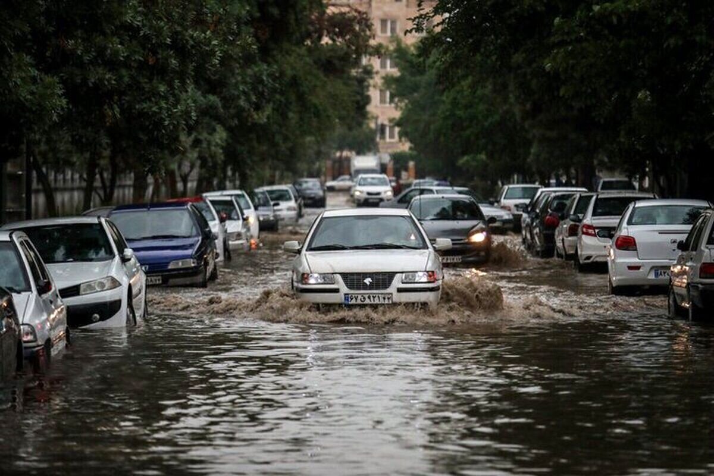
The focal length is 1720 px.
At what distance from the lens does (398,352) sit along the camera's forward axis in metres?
17.0

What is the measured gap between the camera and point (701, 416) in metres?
12.1

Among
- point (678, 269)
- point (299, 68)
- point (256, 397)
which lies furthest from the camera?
point (299, 68)

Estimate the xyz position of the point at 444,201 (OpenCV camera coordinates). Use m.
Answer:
(1.80, -0.76, 35.66)

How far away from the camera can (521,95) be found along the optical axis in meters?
42.0

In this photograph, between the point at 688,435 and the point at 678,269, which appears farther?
the point at 678,269

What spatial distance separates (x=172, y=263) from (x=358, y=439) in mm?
17543

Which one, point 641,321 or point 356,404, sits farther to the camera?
point 641,321

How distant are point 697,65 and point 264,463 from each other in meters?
17.4

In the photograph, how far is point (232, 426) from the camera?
11.7 m

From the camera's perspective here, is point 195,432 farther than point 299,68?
No

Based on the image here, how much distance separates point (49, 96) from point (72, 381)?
7.75 meters

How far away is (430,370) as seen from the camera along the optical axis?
15.3 m

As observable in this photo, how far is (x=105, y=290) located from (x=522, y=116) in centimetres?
2907

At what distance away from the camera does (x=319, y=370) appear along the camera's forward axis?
1544 centimetres

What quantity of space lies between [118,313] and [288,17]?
27.9 m

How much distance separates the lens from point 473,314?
21.5 meters

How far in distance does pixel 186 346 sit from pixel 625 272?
28.9 ft

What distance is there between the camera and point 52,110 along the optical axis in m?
22.1

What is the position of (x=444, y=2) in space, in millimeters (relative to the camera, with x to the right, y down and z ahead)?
(1768, -4753, 34719)

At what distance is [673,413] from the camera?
1233 cm

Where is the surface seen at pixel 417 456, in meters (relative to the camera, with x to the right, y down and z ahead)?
(0.36, 1.29, 10.20)

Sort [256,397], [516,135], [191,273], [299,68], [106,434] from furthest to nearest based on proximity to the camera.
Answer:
[516,135], [299,68], [191,273], [256,397], [106,434]
